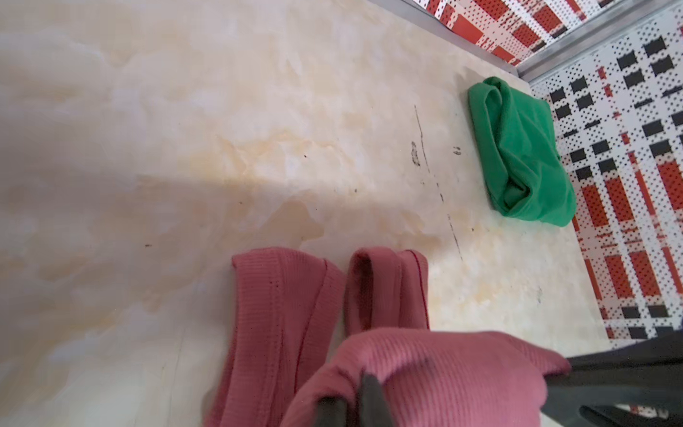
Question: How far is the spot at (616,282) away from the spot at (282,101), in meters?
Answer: 0.618 m

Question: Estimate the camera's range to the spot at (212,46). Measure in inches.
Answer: 7.6 in

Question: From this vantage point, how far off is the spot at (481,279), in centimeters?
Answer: 30.8 cm

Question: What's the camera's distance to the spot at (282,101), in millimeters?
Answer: 215 mm

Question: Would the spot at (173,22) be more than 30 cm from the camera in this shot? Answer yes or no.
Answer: No

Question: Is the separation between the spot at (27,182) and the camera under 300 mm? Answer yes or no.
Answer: Yes

